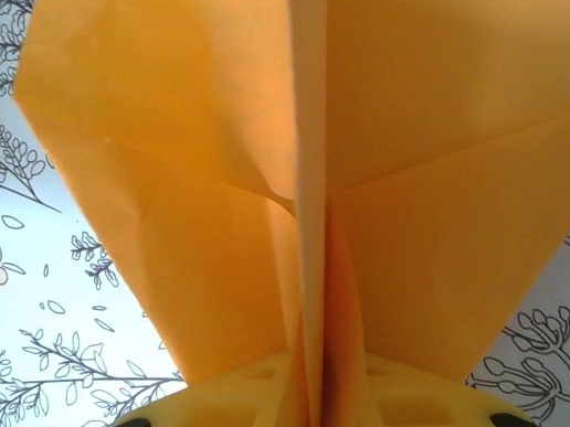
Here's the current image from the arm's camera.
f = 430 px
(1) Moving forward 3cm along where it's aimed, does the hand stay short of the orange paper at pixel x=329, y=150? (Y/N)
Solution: N
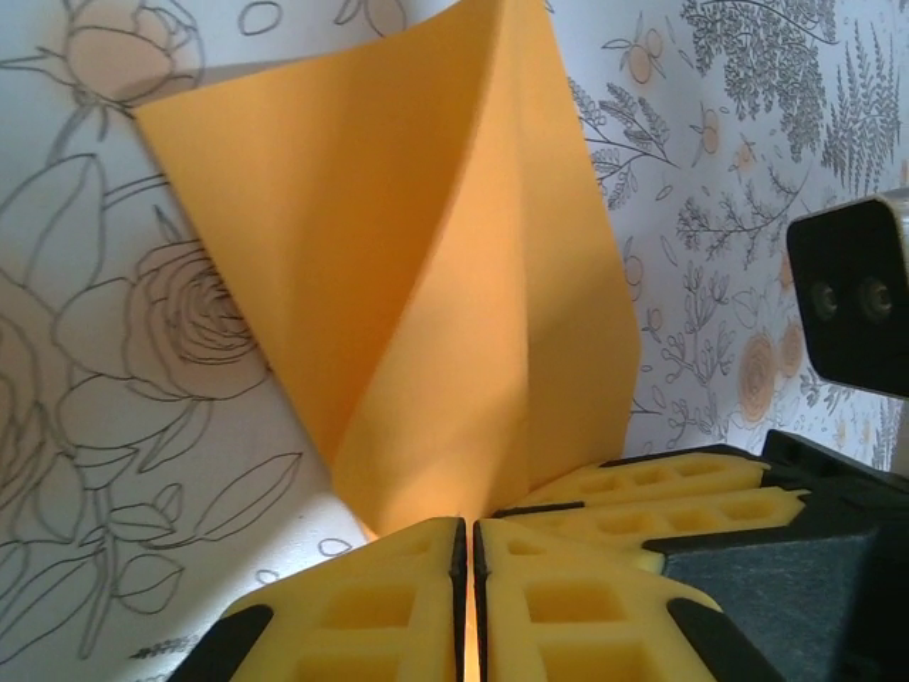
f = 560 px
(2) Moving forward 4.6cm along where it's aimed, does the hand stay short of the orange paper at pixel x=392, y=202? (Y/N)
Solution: N
